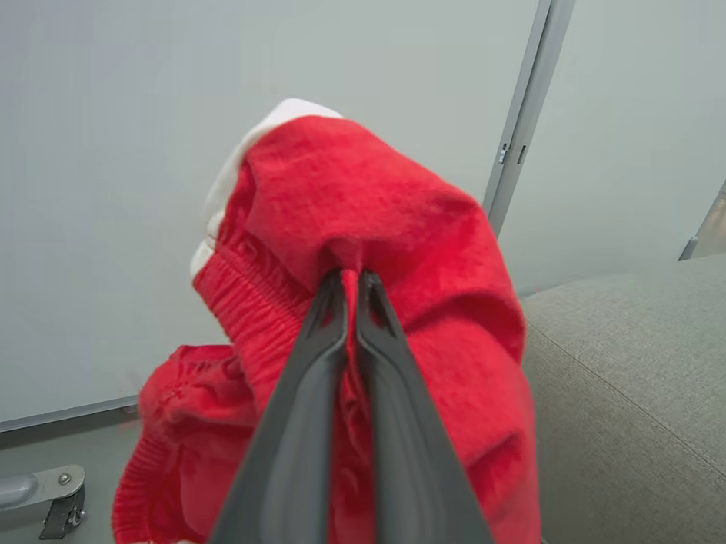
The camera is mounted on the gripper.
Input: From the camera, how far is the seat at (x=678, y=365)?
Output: Roughly 0.425m.
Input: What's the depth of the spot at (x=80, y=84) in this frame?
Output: Roughly 0.369m.
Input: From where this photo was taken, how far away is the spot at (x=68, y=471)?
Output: Close to 0.479m.
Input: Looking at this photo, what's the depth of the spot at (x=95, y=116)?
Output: The depth is 0.390m.
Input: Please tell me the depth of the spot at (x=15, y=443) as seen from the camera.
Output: Roughly 0.563m from the viewpoint.
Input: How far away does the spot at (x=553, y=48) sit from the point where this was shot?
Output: About 0.652m from the camera.
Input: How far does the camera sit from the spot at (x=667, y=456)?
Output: Looks like 0.367m.
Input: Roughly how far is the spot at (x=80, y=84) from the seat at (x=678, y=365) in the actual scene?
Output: I get 0.716m.
